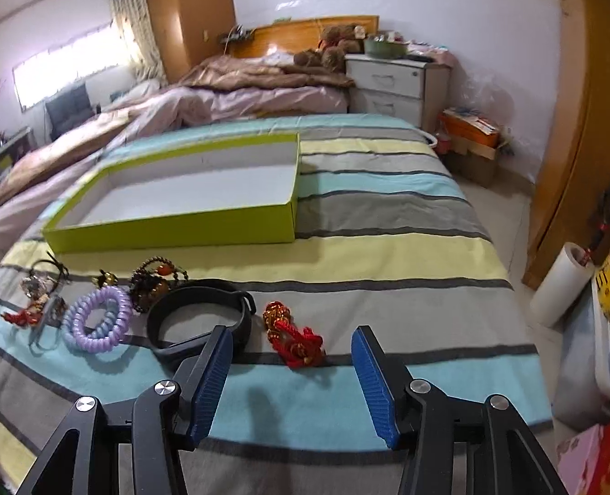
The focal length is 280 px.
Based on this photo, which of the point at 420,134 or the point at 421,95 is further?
the point at 421,95

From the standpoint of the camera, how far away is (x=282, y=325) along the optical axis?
5.05 inches

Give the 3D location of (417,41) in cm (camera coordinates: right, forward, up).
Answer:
(65.6, 118.9, 117.6)

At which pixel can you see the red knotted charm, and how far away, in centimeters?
(294, 342), 13.4 centimeters

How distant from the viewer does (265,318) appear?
15.3 centimetres

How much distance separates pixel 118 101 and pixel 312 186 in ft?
9.307

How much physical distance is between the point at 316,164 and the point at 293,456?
0.277 meters

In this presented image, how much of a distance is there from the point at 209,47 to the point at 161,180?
2.433m

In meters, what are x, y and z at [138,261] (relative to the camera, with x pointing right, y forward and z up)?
(-0.137, 0.204, -0.011)

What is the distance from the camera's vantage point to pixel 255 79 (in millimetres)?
1068

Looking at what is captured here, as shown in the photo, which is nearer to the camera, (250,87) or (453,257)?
(453,257)

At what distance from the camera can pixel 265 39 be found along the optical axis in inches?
69.87

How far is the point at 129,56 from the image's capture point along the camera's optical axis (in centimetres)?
194.3

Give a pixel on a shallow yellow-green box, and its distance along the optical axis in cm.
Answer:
(183, 232), 20.1 cm

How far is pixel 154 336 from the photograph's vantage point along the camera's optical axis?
5.64 inches

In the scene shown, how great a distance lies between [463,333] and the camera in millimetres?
138

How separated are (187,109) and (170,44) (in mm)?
1991

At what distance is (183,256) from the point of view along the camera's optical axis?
0.205m

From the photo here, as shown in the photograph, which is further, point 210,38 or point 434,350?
point 210,38
